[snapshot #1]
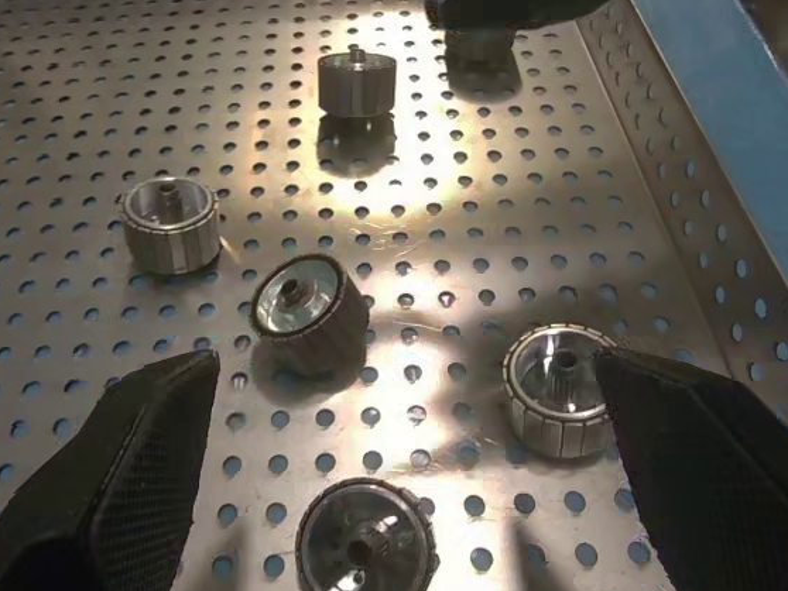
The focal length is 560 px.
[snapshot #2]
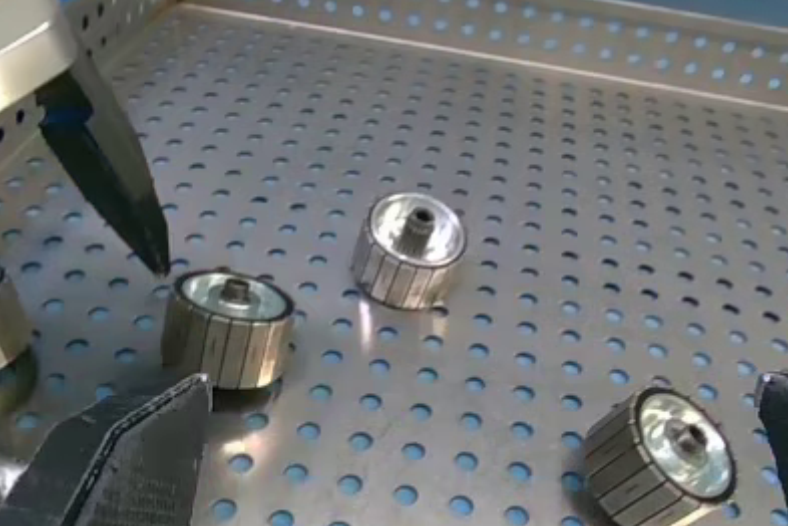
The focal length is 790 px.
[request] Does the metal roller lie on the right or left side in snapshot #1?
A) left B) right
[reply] A)
